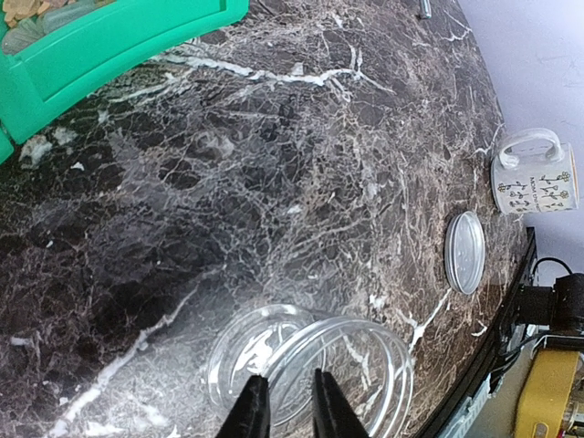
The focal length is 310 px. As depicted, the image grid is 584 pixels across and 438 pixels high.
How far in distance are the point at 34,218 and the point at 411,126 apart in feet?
0.904

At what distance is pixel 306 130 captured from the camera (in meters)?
0.184

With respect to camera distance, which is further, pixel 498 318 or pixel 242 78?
pixel 498 318

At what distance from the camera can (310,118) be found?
187mm

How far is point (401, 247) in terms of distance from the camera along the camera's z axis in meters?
0.230

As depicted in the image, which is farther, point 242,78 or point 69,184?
point 242,78

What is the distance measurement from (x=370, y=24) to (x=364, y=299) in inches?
9.10

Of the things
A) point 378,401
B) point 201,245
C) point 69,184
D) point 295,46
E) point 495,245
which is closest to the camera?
point 69,184

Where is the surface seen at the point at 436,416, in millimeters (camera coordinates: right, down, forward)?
(164, 212, 266)

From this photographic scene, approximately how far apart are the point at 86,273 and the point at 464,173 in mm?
354

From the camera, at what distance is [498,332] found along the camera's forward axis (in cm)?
35.1

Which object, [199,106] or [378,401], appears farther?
[378,401]

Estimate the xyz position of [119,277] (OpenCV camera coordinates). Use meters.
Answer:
(-0.072, 0.025, 0.123)

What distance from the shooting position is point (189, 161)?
14.4 centimetres

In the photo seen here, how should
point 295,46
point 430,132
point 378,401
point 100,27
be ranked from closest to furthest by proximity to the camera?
point 100,27 → point 295,46 → point 378,401 → point 430,132

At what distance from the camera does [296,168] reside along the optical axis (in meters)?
0.178

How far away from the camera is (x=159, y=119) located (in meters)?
0.136

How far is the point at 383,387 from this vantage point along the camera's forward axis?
0.214m

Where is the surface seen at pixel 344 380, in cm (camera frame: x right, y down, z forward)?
(4.1, 10.9, 19.2)

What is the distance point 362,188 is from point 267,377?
135mm

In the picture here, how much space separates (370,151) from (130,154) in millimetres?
159

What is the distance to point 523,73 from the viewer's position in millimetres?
425

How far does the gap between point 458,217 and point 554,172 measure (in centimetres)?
16.3
